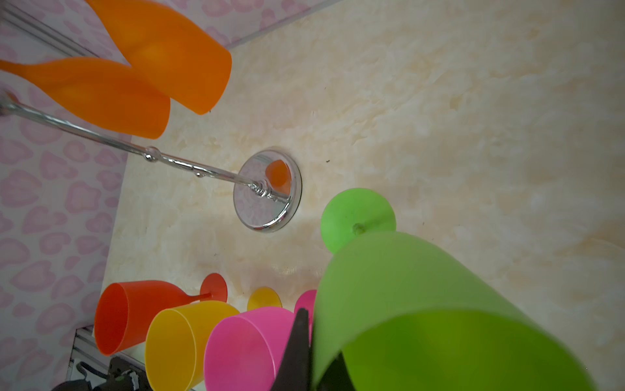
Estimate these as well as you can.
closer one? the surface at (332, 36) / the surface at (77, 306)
Pretty sure it's the surface at (332, 36).

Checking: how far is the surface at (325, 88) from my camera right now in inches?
Roughly 15.9 inches from the viewpoint.

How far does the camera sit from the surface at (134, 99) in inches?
It's roughly 10.1 inches from the lens.

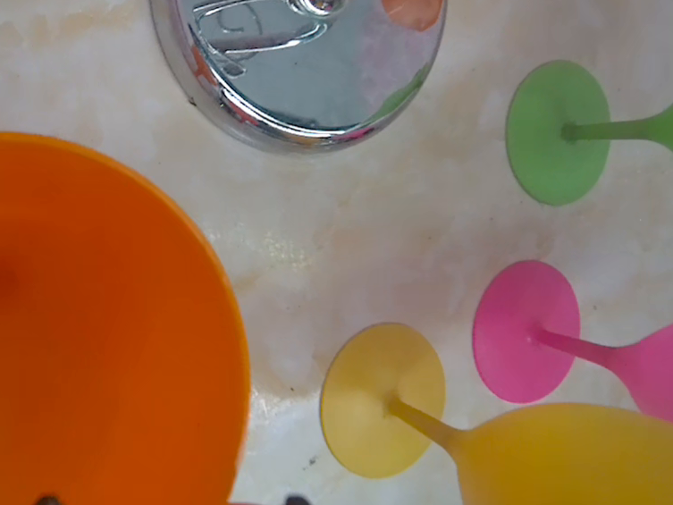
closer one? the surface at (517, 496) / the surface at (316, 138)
Pretty sure it's the surface at (517, 496).

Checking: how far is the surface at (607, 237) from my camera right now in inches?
Roughly 16.1 inches from the viewpoint.

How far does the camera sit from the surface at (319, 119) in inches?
It's roughly 10.7 inches from the lens.

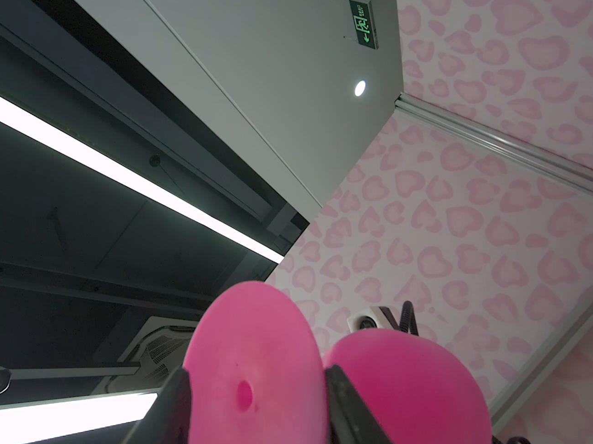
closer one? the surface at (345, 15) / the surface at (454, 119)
Pretty sure it's the surface at (454, 119).

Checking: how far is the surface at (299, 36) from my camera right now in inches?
Roughly 75.5 inches from the viewpoint.

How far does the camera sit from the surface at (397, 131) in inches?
It's roughly 35.7 inches from the lens.

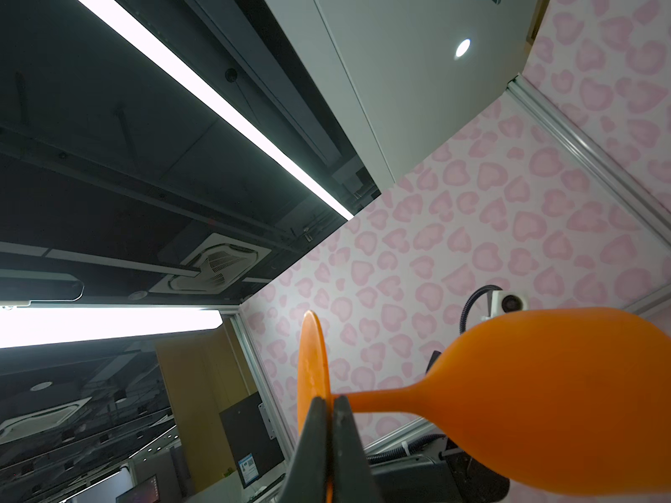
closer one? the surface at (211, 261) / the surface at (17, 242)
Pretty sure it's the surface at (17, 242).

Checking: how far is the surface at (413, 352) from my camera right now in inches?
Roughly 30.2 inches from the viewpoint.

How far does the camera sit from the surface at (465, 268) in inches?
It's roughly 29.5 inches from the lens.

